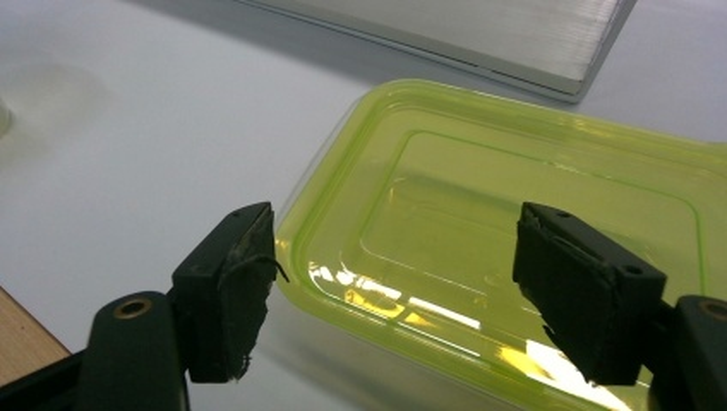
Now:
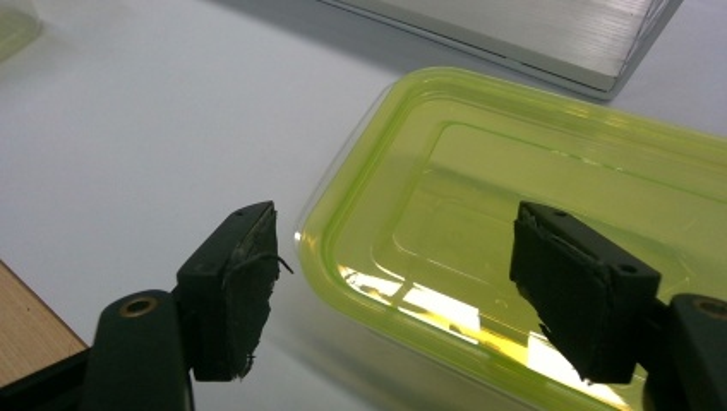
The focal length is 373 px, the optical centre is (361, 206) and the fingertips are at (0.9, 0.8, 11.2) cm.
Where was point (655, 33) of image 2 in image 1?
[613, 37]
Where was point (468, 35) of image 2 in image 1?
[440, 46]
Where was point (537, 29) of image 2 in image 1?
[505, 38]
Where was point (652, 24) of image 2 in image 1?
[611, 29]
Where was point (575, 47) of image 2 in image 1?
[541, 53]
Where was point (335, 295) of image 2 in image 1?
[309, 301]
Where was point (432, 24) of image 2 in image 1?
[406, 37]
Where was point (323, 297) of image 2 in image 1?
[296, 303]
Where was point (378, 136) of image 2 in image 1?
[349, 145]
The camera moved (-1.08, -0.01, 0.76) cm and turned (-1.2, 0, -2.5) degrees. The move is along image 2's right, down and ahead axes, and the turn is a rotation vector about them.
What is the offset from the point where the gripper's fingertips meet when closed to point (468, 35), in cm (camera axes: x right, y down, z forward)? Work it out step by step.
Match in image 1: (440, 46)
Lens distortion: small
With the camera's turn undone = (440, 46) rotated by (1.2, 0, 2.5) degrees = (448, 40)
Shift in x = 448 - 468 = -20 px
Pixels from centre = 448 - 361 = 87 px
Depth = (focal length × move right - pixels from centre × move ahead) / shift = (373 × (-1.08) - 87 × 0.76) / (-20) = (-402.84 - 66.12) / (-20) = -468.96 / (-20) = 23.4 cm
Right of the camera = (x - centre x) × depth / focal length = (468 - 361) × 23.4 / 373 = 6.7 cm
Down from the camera = (y - centre y) × depth / focal length = (35 - 206) × 23.4 / 373 = -10.7 cm
From the fingertips = (right, down, depth) - fingertips = (6.7, -10.7, 23.4) - (0.9, 0.8, 11.2) = (5.8, -11.5, 12.2) cm
Is that point where the fingertips would close? no
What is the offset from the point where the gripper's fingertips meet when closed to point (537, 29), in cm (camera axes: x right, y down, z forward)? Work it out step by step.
Match in image 1: (505, 38)
Lens distortion: small
With the camera's turn undone = (505, 38) rotated by (1.2, 0, 2.5) degrees = (514, 35)
Shift in x = 514 - 537 = -23 px
Pixels from centre = 514 - 361 = 153 px
Depth = (focal length × move right - pixels from centre × move ahead) / shift = (373 × (-1.08) - 153 × 0.76) / (-23) = (-402.84 - 116.28) / (-23) = -519.12 / (-23) = 22.6 cm
Right of the camera = (x - centre x) × depth / focal length = (537 - 361) × 22.6 / 373 = 10.7 cm
Down from the camera = (y - centre y) × depth / focal length = (29 - 206) × 22.6 / 373 = -10.7 cm
From the fingertips = (right, down, depth) - fingertips = (10.7, -10.7, 22.6) - (0.9, 0.8, 11.2) = (9.8, -11.5, 11.4) cm
Is that point where the fingertips would close? no
